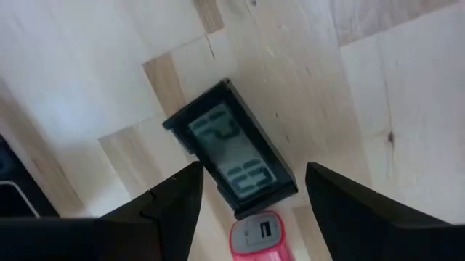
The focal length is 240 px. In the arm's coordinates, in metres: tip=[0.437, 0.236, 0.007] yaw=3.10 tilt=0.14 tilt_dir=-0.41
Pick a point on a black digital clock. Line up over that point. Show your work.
Black digital clock: at (216, 131)
Spot straight below the gripper: (256, 170)
Offset right in the picture ≈ -0.019 m
Offset up in the picture ≈ 0.018 m
Picture right, in the arm's axes = (cos(yaw), sin(yaw)) = (cos(3.10), sin(3.10)) = (-0.999, 0.042)
Picture up, in the arm's axes = (-sin(yaw), cos(yaw)) = (-0.042, -0.999)
Move = offset right × picture right + offset up × picture up = -0.019 × (-0.999, 0.042) + 0.018 × (-0.042, -0.999) = (0.018, -0.019) m
New position = tip + move = (0.437, 0.236) + (0.018, -0.019) = (0.455, 0.217) m
Length of the move = √(0.018² + (-0.019)²) = 0.026 m
Lined up before the move (within 0.02 m)? 0.026 ≥ 0.02, so no
